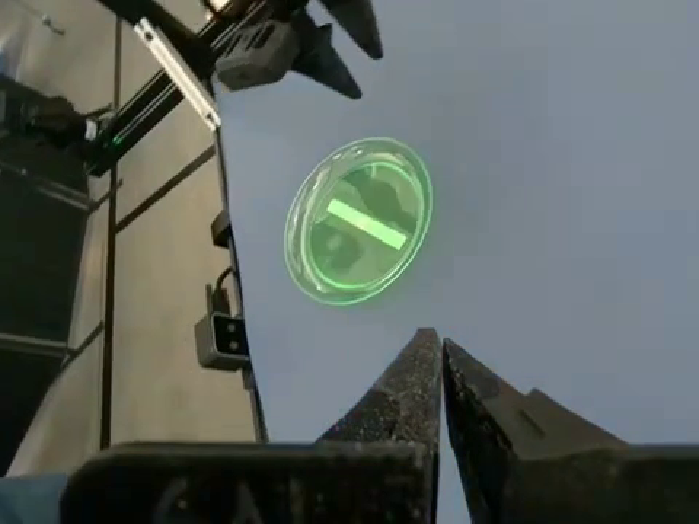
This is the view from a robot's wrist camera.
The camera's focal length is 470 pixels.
Question: Measure the width of the translucent green plate near column 357, row 226 from the image. Give it in centimeters. Roughly is fine. Say it as you would aloud.
Answer: Sixteen centimetres

Question: Tell me the distance from the camera to the translucent green plate near column 357, row 226. Give it in centimeters. Roughly is fine. Say it as you would aloud.
Answer: Forty-three centimetres

